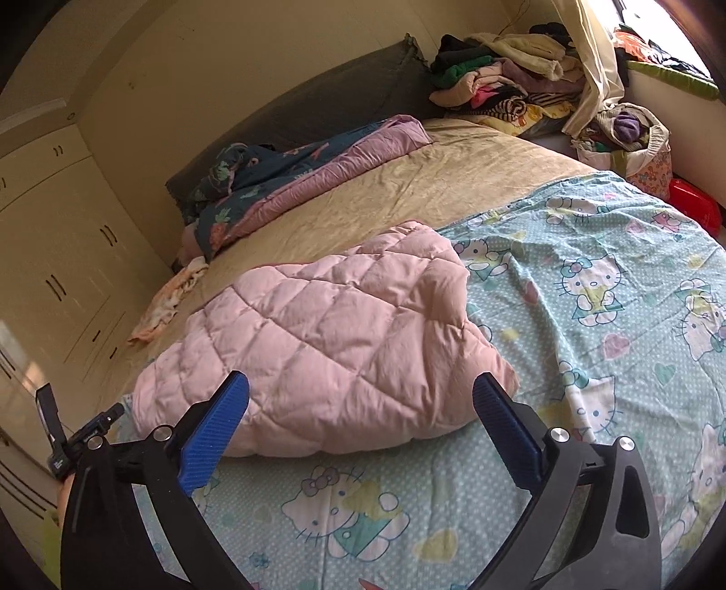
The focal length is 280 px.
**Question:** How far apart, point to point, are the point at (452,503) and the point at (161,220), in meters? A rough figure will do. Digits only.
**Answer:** 2.92

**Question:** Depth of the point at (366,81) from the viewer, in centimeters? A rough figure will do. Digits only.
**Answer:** 140

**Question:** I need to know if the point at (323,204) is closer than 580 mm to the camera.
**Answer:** no

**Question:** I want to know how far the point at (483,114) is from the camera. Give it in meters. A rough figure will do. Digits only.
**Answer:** 1.09

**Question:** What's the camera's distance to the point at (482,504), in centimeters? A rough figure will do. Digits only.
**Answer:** 16

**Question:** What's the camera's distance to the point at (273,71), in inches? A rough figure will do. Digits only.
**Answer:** 58

